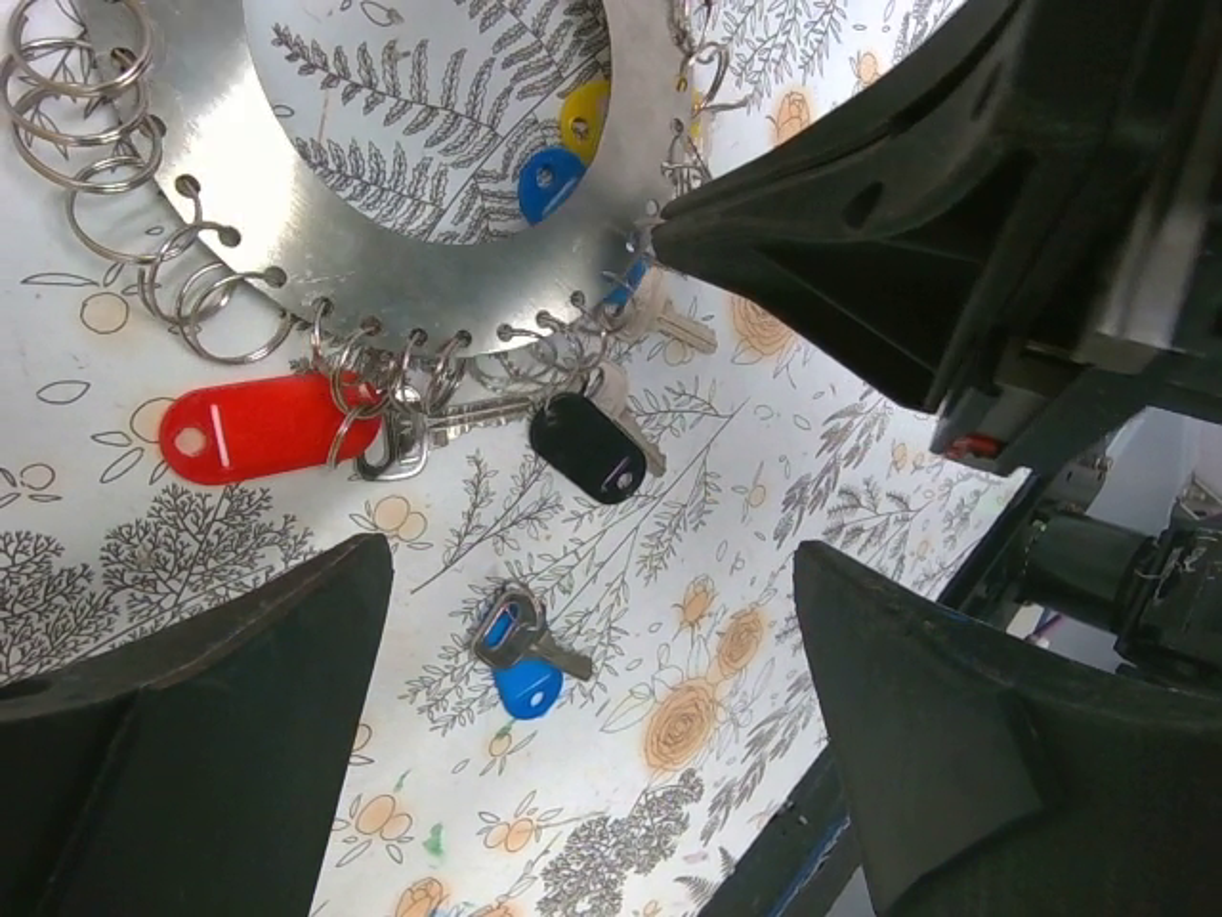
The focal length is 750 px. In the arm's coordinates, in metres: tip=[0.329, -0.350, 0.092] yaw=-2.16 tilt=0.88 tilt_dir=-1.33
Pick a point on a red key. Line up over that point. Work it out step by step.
Red key: pixel (226, 434)
Spot straight below the gripper: (426, 476)
Gap right in the picture ≈ -0.049 m
Gap up in the picture ≈ 0.019 m
Picture right, in the arm's axes = (cos(yaw), sin(yaw)) = (cos(-2.16), sin(-2.16)) = (-0.556, -0.831)
Picture up, in the arm's axes = (-sin(yaw), cos(yaw)) = (0.831, -0.556)
Move = gap right × picture right + gap up × picture up = -0.049 × (-0.556, -0.831) + 0.019 × (0.831, -0.556) = (0.043, 0.030) m
New position = tip + move = (0.329, -0.350) + (0.043, 0.030) = (0.372, -0.320) m
Distance to move = √(0.043² + 0.030²) = 0.052 m
Already lined up (within 0.02 m)? 0.052 ≥ 0.02, so no
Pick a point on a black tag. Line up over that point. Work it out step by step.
Black tag: pixel (579, 440)
Spot straight below the gripper: (426, 476)
Gap right in the picture ≈ 0.048 m
Gap up in the picture ≈ 0.003 m
Picture right, in the arm's axes = (cos(yaw), sin(yaw)) = (cos(-2.16), sin(-2.16)) = (-0.556, -0.831)
Picture up, in the arm's axes = (-sin(yaw), cos(yaw)) = (0.831, -0.556)
Move = gap right × picture right + gap up × picture up = 0.048 × (-0.556, -0.831) + 0.003 × (0.831, -0.556) = (-0.024, -0.042) m
New position = tip + move = (0.329, -0.350) + (-0.024, -0.042) = (0.305, -0.392) m
Distance to move = √((-0.024)² + (-0.042)²) = 0.048 m
Already lined up (within 0.02 m)? 0.048 ≥ 0.02, so no
